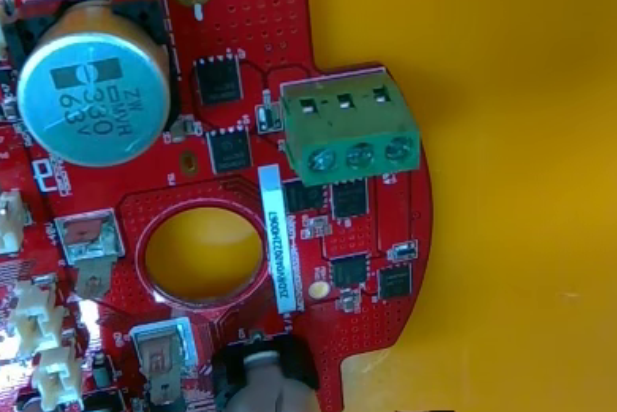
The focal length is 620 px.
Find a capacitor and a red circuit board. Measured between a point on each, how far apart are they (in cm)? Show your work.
Capacitor: pixel (95, 84), depth ≈ 6.7 cm
Red circuit board: pixel (269, 27), depth ≈ 8.3 cm
Difference across the image ≈ 2.0 cm
Depth difference = 8.3 − 6.7 = 1.6 cm
Distance = √(difference across the image² + depth difference²) = √(2.0² + 1.6²) = 2.6 cm
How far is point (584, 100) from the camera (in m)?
0.096
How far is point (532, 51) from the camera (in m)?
0.093
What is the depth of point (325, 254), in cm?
9.9
